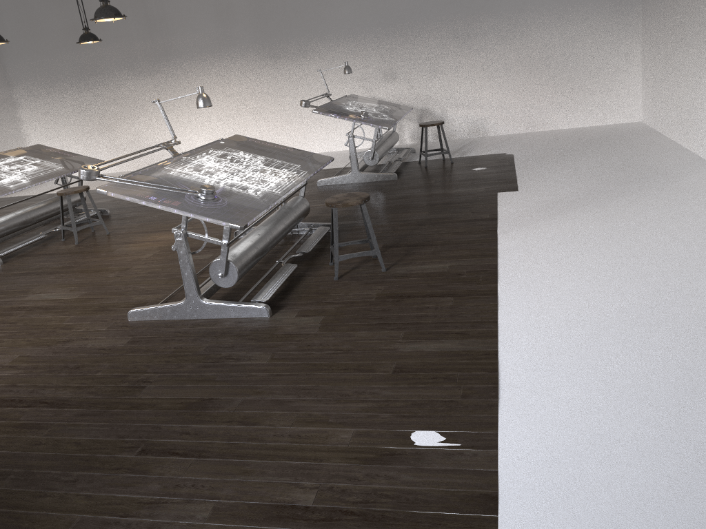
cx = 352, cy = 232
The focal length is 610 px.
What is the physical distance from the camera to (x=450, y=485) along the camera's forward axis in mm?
2099

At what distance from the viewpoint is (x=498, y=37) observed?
29.0 feet

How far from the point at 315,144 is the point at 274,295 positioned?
20.3ft

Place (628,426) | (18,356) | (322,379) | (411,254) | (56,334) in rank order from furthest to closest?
(411,254)
(56,334)
(18,356)
(322,379)
(628,426)

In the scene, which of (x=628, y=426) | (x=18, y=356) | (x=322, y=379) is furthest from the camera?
(x=18, y=356)

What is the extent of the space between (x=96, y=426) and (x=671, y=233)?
3.74 m

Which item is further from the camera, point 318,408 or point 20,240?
point 20,240

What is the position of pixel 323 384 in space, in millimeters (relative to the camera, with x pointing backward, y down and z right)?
(-2856, 712, -140)

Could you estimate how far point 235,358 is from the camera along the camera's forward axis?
3.23 meters

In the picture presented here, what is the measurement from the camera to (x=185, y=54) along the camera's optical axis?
32.7ft

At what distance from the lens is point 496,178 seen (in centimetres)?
651

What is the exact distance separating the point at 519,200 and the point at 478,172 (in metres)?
1.43

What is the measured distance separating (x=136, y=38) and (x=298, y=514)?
31.6 feet

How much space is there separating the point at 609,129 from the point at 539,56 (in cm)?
144

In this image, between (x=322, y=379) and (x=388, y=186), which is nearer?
(x=322, y=379)

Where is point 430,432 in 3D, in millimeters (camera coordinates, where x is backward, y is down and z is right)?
(-2399, 788, 305)

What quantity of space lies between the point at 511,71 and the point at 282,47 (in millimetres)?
3532

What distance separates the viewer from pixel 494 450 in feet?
7.37

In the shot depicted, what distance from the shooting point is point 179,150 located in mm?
10516

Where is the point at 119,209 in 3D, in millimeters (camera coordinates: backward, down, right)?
(-7541, -283, -2882)

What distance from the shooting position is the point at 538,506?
1954 millimetres

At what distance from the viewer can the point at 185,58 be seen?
32.8ft
